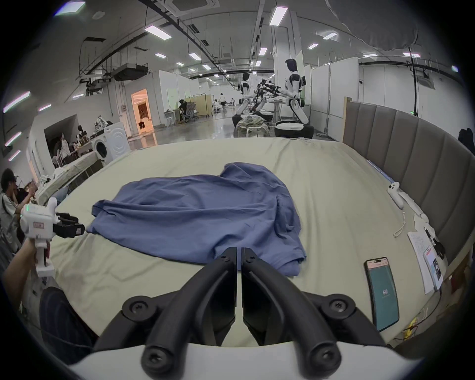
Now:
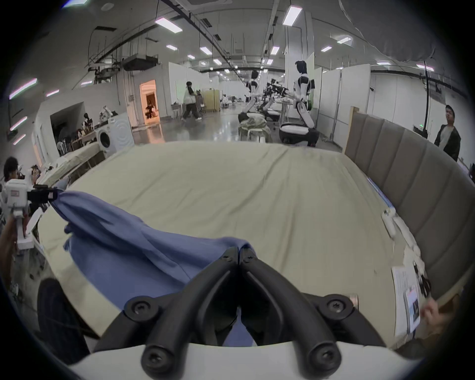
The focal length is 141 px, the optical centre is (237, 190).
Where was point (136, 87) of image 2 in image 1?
[128, 97]
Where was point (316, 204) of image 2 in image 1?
[329, 184]
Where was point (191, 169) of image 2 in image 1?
[199, 164]
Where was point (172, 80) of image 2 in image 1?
[163, 88]
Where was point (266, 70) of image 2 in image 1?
[254, 72]
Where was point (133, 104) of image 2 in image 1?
[126, 115]
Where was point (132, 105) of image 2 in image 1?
[124, 115]
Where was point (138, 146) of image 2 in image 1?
[137, 150]
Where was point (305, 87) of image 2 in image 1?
[297, 84]
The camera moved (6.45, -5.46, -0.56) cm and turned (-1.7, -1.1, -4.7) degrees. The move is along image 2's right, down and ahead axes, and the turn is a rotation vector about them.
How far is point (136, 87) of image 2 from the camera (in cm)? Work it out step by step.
Match in image 1: (128, 97)
Lens distortion: too large to triangulate
Depth by eye ≈ 471.9 cm
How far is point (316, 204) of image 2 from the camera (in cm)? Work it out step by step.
Match in image 1: (329, 184)
Lens distortion: too large to triangulate
Depth by eye ≈ 42.1 cm
